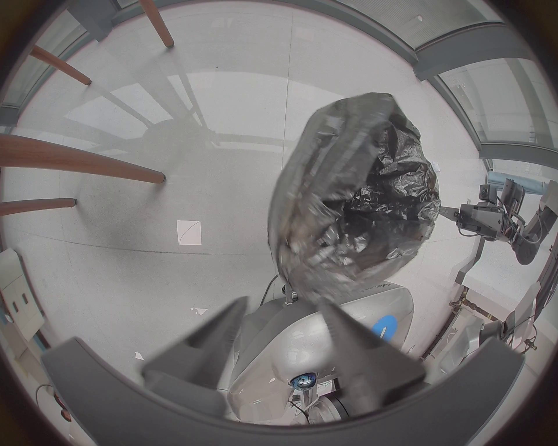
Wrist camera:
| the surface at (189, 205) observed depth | 32.2 centimeters |
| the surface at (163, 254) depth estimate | 32.9 centimeters |
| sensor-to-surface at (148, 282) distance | 32.6 centimeters |
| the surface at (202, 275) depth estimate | 36.2 centimeters |
